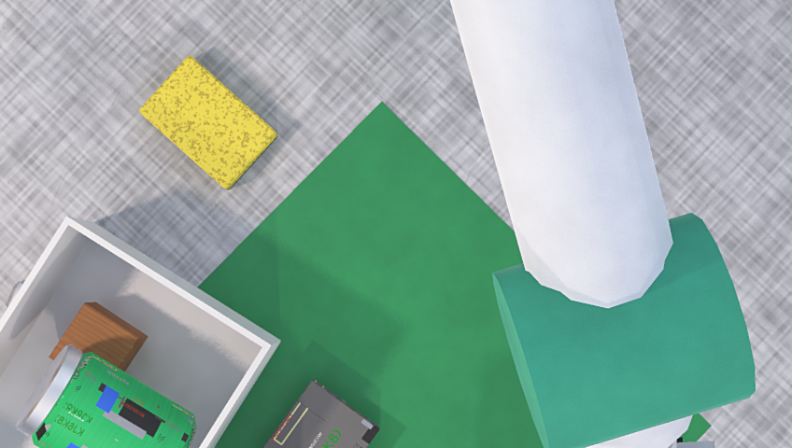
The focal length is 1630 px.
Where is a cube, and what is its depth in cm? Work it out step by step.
Position in the image: (102, 336)
Endpoints: (68, 327), (128, 366)
Size in the image = √((128 - 68)² + (366 - 327)²) = 72 px
Actual size ≈ 6.3 cm
Depth = focal length · actual size / size in the image = 1630 · 6.3 / 72 = 142.6 cm
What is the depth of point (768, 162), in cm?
146.8
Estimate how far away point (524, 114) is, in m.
0.835
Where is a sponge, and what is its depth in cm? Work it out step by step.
Position in the image: (208, 122)
Endpoints: (163, 82), (253, 162)
Size in the image = √((253 - 163)² + (162 - 82)²) = 120 px
Actual size ≈ 10.7 cm
Depth = focal length · actual size / size in the image = 1630 · 10.7 / 120 = 145.3 cm
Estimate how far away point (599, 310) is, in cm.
86.1
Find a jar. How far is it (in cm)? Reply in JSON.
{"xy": [101, 408], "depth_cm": 131.8}
